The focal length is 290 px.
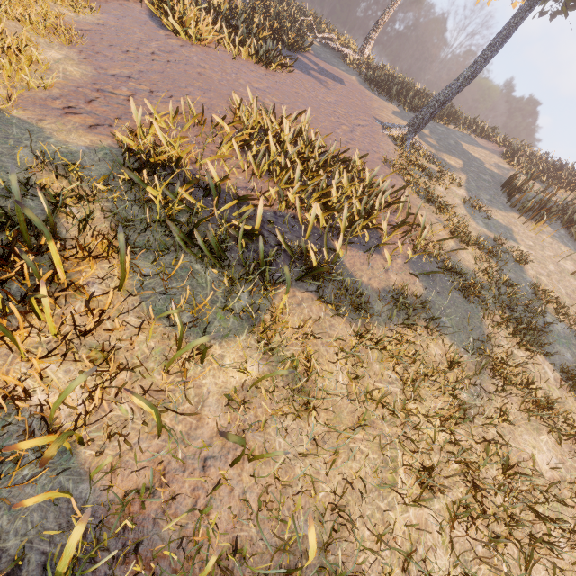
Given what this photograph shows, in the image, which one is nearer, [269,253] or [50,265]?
[50,265]

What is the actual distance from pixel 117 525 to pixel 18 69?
8.17 metres

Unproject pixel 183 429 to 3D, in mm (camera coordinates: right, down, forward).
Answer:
(-1108, 1498, 3043)

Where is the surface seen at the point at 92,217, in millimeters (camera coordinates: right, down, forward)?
(-2883, -1041, 4242)

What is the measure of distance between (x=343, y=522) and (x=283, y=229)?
15.9 feet

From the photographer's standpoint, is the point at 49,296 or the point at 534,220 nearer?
the point at 49,296

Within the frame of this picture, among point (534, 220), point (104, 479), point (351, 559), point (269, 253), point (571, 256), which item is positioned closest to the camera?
point (104, 479)

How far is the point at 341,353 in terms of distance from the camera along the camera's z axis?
4273 mm

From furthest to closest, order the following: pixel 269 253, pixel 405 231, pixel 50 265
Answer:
pixel 405 231 → pixel 269 253 → pixel 50 265

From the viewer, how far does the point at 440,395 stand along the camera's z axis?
4.88m

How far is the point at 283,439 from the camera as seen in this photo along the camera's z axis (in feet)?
11.2

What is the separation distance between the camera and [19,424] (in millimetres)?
2543

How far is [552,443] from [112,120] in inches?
419

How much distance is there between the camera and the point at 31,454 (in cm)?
241

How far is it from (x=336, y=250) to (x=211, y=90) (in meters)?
6.96

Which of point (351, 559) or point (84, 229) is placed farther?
point (84, 229)

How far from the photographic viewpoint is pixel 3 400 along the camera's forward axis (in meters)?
2.46

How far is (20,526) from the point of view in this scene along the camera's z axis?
2193 millimetres

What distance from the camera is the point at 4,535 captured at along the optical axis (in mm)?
2135

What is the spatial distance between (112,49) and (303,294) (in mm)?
9721

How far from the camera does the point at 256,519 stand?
2.82 m

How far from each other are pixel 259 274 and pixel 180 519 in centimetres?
322

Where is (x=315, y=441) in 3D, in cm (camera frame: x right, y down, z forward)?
(33, 186, 348)
